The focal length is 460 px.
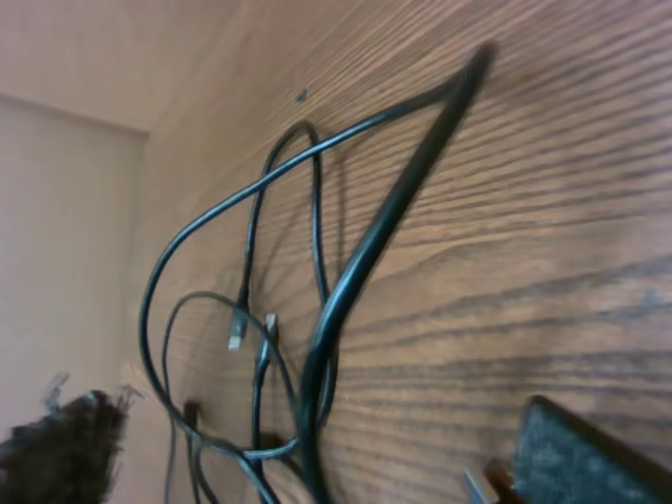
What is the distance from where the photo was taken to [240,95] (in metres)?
0.39

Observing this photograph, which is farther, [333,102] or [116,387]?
[116,387]

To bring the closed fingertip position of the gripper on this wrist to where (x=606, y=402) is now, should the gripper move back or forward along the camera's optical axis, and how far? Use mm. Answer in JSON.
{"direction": "forward", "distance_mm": 23}

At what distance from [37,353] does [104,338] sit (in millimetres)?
99

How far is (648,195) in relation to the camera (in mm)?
114

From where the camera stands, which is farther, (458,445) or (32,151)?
(32,151)

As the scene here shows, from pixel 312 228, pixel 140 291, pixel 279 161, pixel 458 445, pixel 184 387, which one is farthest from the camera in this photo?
pixel 140 291

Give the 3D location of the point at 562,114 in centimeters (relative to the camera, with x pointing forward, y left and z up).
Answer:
(13.6, -6.7, 4.1)

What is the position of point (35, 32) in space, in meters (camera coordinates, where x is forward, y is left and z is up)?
(0.485, 0.329, 0.240)

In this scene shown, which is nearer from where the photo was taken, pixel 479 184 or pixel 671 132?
pixel 671 132

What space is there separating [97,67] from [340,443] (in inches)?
21.84

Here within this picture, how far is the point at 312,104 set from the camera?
272 millimetres

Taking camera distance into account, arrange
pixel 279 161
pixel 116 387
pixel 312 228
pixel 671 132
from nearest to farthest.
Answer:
1. pixel 671 132
2. pixel 312 228
3. pixel 279 161
4. pixel 116 387

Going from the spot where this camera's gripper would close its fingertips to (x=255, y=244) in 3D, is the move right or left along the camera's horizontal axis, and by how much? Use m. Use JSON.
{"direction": "left", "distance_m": 0.056}

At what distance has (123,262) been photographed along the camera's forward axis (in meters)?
0.80

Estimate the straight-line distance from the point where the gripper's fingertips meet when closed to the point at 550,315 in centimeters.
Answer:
7.7

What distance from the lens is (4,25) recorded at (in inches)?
18.59

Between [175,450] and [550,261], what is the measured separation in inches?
16.86

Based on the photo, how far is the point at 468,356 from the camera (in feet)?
0.51

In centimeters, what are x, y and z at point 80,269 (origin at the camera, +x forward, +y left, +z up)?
(75.6, 43.2, -3.0)

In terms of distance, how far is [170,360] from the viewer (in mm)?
496

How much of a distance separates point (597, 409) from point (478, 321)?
44mm

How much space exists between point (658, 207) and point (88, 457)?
0.14 meters

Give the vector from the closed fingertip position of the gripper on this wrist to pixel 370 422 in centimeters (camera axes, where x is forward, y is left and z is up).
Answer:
(10.2, -1.7, -3.9)

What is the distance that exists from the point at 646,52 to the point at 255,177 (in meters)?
0.26

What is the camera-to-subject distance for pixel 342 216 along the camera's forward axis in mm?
232

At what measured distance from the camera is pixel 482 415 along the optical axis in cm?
14.9
